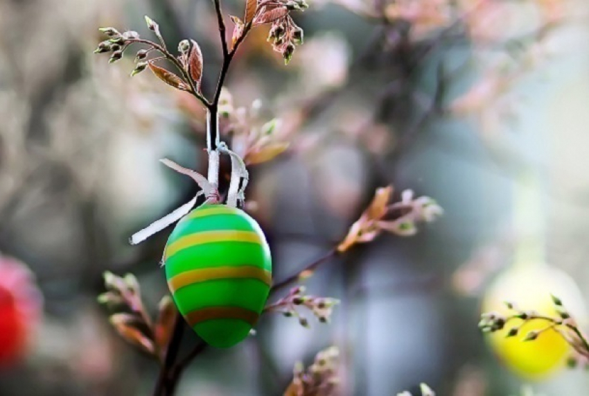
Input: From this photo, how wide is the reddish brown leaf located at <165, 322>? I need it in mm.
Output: My estimate is 9 mm.
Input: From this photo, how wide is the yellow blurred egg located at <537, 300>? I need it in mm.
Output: My estimate is 51 mm.
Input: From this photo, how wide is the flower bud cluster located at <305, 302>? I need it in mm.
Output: My estimate is 18 mm.
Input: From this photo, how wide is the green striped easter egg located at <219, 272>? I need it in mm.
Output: My estimate is 39 mm.
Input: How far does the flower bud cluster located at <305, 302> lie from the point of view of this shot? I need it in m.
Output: Roughly 0.513 m from the viewpoint.
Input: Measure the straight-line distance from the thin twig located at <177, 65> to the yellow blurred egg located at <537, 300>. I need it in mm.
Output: The distance is about 226 mm.
